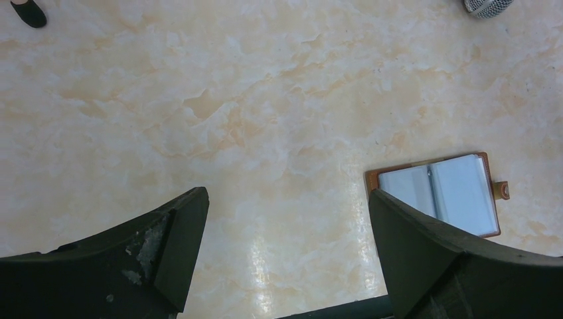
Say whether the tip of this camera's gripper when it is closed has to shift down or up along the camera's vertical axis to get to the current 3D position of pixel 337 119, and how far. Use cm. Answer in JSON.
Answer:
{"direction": "up", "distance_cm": 6.6}

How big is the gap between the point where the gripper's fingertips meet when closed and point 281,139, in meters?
0.180

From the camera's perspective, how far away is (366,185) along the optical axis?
0.335 metres

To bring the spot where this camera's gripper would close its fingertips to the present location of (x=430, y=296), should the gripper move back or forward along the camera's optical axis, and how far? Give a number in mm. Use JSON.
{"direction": "back", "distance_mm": 65}

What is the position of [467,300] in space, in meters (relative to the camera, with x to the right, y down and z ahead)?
(0.043, 0.033, 0.067)

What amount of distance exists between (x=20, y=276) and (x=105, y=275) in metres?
0.022

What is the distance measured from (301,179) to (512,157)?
0.280 meters

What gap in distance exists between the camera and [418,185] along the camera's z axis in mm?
336

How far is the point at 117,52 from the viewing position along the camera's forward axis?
304 mm

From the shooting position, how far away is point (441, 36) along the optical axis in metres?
0.362

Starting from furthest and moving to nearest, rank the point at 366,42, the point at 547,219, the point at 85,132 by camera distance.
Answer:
the point at 547,219 > the point at 366,42 > the point at 85,132

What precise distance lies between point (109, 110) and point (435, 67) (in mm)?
385

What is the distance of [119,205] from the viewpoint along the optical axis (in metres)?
0.295

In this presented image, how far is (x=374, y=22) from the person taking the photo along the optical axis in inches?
13.75

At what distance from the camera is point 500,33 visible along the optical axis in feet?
1.231

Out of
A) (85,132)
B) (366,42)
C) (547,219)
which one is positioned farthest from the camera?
(547,219)

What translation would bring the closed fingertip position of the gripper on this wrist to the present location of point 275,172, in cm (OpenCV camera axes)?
(-1.2, -0.5, 17.2)

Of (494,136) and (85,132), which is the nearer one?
(85,132)

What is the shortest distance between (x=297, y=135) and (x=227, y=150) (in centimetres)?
8.1

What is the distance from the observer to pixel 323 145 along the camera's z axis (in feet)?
1.086

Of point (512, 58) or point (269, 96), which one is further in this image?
point (512, 58)

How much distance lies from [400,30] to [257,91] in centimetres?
19.5

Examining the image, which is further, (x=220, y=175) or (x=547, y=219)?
(x=547, y=219)

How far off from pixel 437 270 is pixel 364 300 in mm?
285

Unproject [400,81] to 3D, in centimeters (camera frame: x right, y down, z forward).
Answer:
(13.9, -9.6, 35.0)

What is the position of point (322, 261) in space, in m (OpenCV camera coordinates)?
(0.042, 0.115, 0.323)

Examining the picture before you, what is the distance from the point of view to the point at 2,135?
11.16 inches
